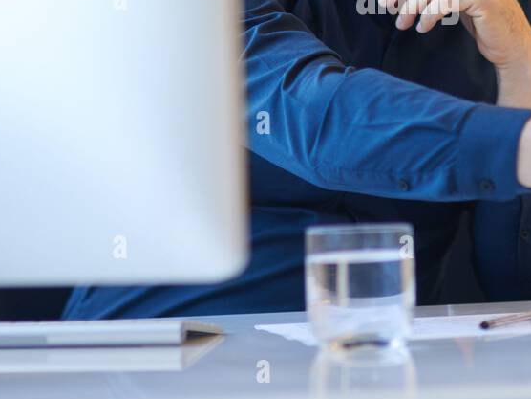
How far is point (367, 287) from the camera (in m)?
0.98
